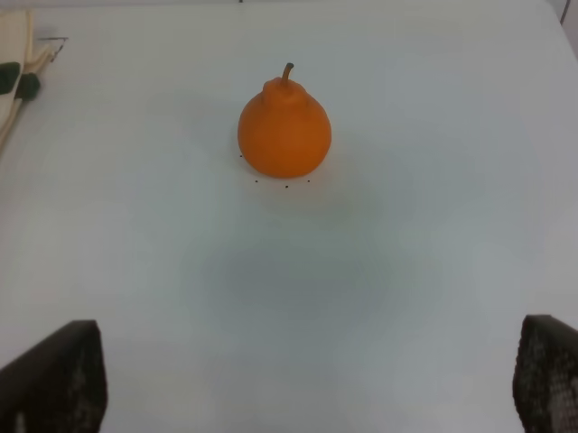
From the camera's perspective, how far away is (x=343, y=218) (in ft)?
1.581

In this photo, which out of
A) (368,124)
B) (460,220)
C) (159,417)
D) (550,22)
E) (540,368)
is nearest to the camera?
(540,368)

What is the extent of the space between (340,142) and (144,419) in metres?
0.309

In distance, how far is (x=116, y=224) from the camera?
0.480m

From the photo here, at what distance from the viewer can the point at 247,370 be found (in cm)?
39.3

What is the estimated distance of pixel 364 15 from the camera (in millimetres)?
693

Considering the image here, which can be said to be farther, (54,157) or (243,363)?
(54,157)

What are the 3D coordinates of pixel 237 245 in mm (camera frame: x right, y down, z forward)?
(-46, 24, 464)

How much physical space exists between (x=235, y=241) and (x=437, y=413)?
8.12 inches

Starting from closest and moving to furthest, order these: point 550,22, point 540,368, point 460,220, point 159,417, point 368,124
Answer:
point 540,368 → point 159,417 → point 460,220 → point 368,124 → point 550,22

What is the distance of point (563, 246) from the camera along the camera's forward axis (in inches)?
18.15

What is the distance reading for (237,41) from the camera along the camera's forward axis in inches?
25.94

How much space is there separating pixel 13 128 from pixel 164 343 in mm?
304

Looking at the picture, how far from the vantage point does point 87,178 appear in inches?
20.29

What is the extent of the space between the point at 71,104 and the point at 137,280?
24.7cm

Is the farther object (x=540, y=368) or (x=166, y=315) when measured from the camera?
(x=166, y=315)

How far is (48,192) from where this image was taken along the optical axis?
0.504m

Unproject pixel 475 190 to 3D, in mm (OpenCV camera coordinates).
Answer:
(167, -24, 501)

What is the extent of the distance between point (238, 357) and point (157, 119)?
28.3cm

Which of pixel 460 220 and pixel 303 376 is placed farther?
pixel 460 220

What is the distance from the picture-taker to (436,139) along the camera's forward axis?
0.546 meters

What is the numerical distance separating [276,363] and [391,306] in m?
0.100

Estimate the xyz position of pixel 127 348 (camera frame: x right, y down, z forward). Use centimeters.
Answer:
(-11.9, 9.6, 40.4)
